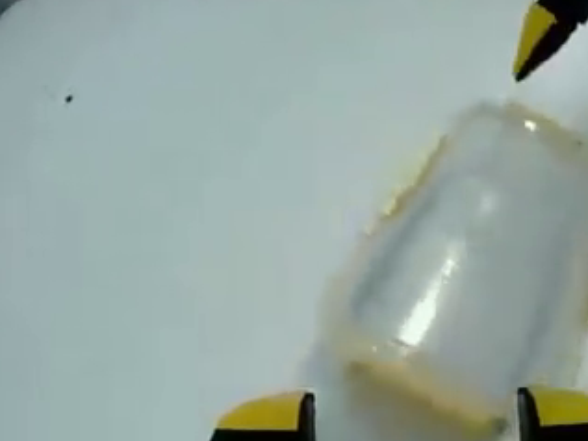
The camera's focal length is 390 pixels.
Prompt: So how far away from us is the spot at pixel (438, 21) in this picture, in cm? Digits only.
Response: 39.7

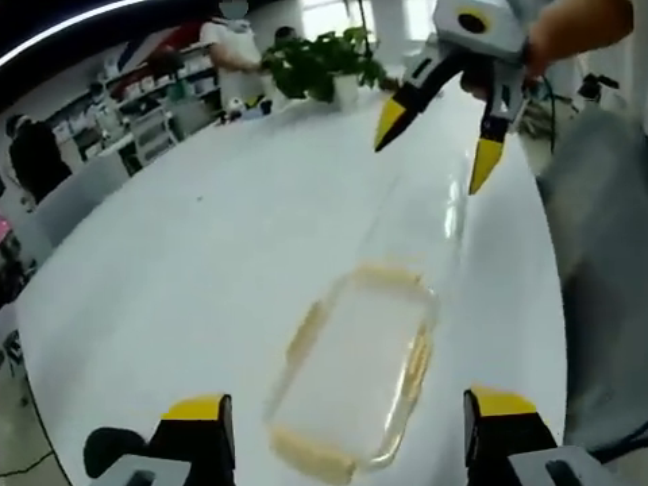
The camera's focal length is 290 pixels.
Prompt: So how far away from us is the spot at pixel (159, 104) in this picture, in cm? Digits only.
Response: 376.5

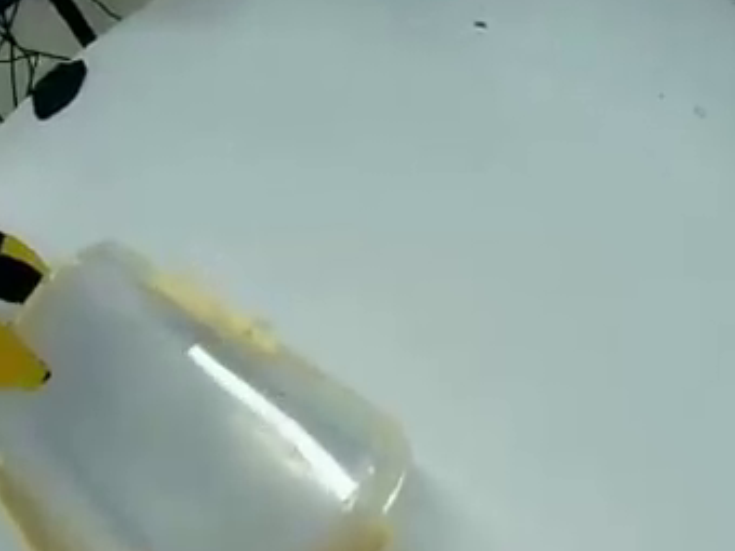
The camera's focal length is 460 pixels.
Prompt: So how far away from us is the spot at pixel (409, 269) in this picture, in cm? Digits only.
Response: 23.6

